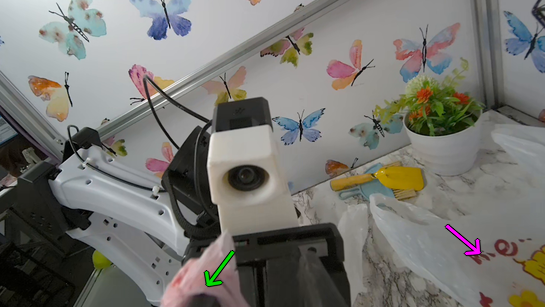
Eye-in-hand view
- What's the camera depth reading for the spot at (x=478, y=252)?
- 0.345 meters.
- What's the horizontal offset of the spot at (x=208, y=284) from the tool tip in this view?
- 0.016 meters to the left.
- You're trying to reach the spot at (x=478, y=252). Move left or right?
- Right.
